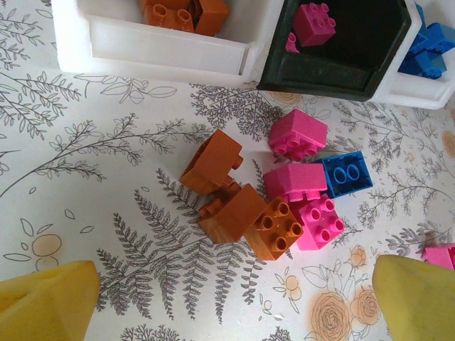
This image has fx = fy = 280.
A person stands across from the camera looking straight at it. To that person, is the orange brick at (158, 15) on the left or right side of the orange lego at (277, 229)? Format: JSON -> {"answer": "right"}
From the camera's perspective, is 'to the right of the orange lego at (277, 229)' a wrong description of where the orange brick at (158, 15) is? Format: JSON -> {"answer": "yes"}
With respect to the blue brick at (346, 170), does a leftward slide of the gripper in the camera image move it away from it or toward it? Format: JSON -> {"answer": "away from it"}
Rotate the picture 90 degrees clockwise: which edge, top or bottom, is the blue brick at (346, 170) now closer to? Format: JSON -> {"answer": "bottom"}
